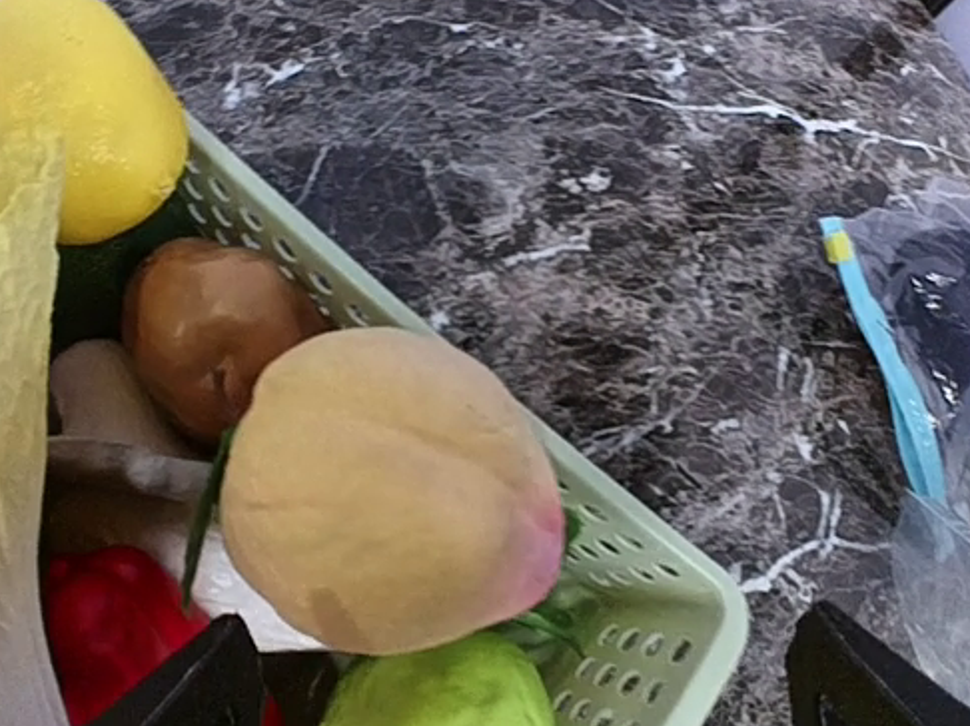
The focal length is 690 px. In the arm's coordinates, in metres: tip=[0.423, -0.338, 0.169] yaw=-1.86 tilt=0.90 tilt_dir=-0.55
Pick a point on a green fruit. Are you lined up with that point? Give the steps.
Green fruit: at (464, 703)
Where the gripper would land, going straight down: (457, 636)
Offset right in the picture ≈ 0.009 m
Offset up in the picture ≈ -0.020 m
Picture right, in the arm's axes = (cos(yaw), sin(yaw)) = (cos(-1.86), sin(-1.86)) = (-0.285, -0.958)
Picture up, in the arm's axes = (-sin(yaw), cos(yaw)) = (0.958, -0.285)
Move = offset right × picture right + offset up × picture up = 0.009 × (-0.285, -0.958) + (-0.020) × (0.958, -0.285) = (-0.022, -0.003) m
New position = tip + move = (0.423, -0.338) + (-0.022, -0.003) = (0.401, -0.341) m
Length of the move = √((-0.022)² + (-0.003)²) = 0.022 m
Lined up (within 0.02 m)? 0.022 ≥ 0.02, so no
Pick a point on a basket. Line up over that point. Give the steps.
Basket: at (663, 639)
Where the gripper would land, going straight down: (457, 636)
Offset right in the picture ≈ 0.076 m
Offset up in the picture ≈ -0.007 m
Picture right, in the arm's axes = (cos(yaw), sin(yaw)) = (cos(-1.86), sin(-1.86)) = (-0.285, -0.958)
Picture up, in the arm's axes = (-sin(yaw), cos(yaw)) = (0.958, -0.285)
Move = offset right × picture right + offset up × picture up = 0.076 × (-0.285, -0.958) + (-0.007) × (0.958, -0.285) = (-0.028, -0.071) m
New position = tip + move = (0.423, -0.338) + (-0.028, -0.071) = (0.395, -0.409) m
Length of the move = √((-0.028)² + (-0.071)²) = 0.076 m
Lined up already (within 0.02 m)? 0.076 ≥ 0.02, so no
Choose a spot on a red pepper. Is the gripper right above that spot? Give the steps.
Red pepper: at (110, 599)
Where the gripper would land, going straight down: (457, 636)
Offset right in the picture ≈ -0.080 m
Offset up in the picture ≈ 0.001 m
Picture right, in the arm's axes = (cos(yaw), sin(yaw)) = (cos(-1.86), sin(-1.86)) = (-0.285, -0.958)
Picture up, in the arm's axes = (-sin(yaw), cos(yaw)) = (0.958, -0.285)
Move = offset right × picture right + offset up × picture up = -0.080 × (-0.285, -0.958) + 0.001 × (0.958, -0.285) = (0.024, 0.076) m
New position = tip + move = (0.423, -0.338) + (0.024, 0.076) = (0.447, -0.262) m
Length of the move = √(0.024² + 0.076²) = 0.080 m
Lined up (within 0.02 m)? 0.080 ≥ 0.02, so no
